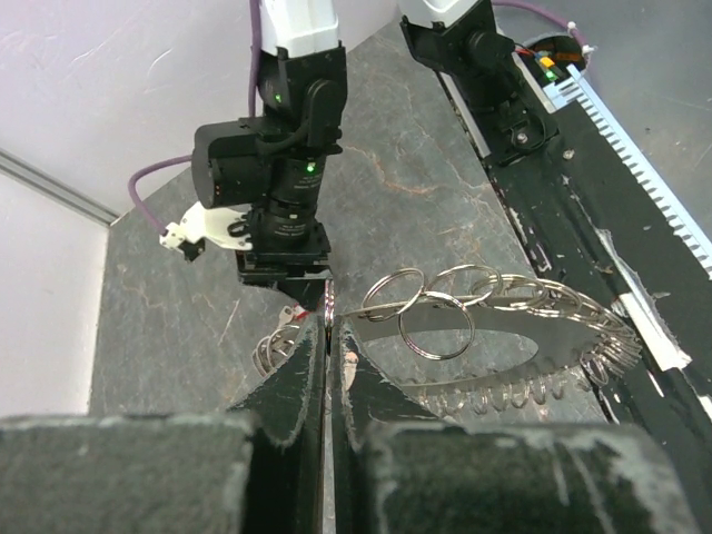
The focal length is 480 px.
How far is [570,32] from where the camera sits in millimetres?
554

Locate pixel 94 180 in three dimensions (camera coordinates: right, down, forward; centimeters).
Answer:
(-51.8, -17.1, 92.5)

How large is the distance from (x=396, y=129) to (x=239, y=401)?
40.7 centimetres

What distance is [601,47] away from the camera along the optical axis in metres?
0.531

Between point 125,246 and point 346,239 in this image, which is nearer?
point 346,239

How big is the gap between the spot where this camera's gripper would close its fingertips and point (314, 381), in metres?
0.054

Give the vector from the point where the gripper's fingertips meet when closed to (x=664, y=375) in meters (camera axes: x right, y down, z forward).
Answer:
(0.248, 0.065, 0.232)

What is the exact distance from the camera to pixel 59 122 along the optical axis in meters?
0.812

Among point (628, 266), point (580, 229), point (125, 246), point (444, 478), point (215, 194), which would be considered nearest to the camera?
point (444, 478)

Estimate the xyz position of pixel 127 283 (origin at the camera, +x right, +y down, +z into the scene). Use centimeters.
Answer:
(-41.3, 2.9, 84.8)

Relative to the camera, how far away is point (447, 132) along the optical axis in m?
0.598

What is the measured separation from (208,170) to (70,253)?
664 mm

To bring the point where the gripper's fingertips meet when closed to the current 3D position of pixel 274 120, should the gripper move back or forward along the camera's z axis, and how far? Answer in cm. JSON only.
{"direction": "forward", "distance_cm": 26.7}

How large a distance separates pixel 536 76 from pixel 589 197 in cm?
18.1

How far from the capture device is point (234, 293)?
68.2 cm

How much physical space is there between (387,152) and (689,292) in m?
0.373

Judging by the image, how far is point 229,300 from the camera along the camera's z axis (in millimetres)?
682

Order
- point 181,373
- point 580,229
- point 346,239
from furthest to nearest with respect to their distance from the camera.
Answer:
1. point 181,373
2. point 346,239
3. point 580,229

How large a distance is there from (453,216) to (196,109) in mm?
550

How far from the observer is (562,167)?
495 mm

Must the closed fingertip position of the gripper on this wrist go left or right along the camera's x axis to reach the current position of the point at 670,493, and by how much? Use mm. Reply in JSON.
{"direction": "right", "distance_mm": 29}

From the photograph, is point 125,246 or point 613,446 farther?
point 125,246

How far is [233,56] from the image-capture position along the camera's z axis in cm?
78.7

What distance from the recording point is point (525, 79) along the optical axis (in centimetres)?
55.6

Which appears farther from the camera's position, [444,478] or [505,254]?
[505,254]

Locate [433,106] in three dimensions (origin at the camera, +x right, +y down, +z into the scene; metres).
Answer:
(0.100, -0.209, 0.629)

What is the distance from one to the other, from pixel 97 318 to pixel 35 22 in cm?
49.1
